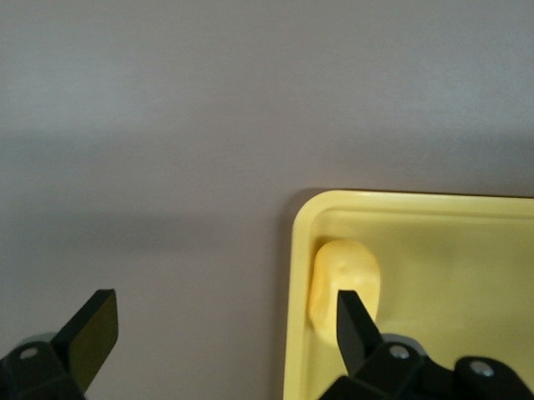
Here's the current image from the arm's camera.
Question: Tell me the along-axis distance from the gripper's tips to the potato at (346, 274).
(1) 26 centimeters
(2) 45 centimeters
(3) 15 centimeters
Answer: (3)

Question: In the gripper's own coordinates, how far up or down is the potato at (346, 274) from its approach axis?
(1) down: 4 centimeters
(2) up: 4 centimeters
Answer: (1)

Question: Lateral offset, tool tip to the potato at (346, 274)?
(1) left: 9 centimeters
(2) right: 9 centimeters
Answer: (2)

